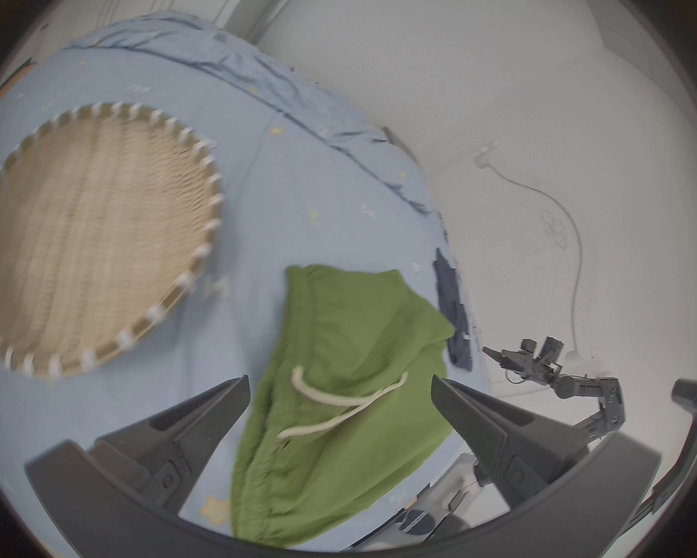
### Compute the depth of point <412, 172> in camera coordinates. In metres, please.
approx. 0.81 metres

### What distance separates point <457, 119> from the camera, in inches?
approx. 50 inches

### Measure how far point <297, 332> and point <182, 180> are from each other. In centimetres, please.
approx. 22 centimetres

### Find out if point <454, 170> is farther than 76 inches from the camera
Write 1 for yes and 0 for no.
0

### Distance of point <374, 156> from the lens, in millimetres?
approx. 629 millimetres

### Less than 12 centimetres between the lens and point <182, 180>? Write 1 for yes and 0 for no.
0

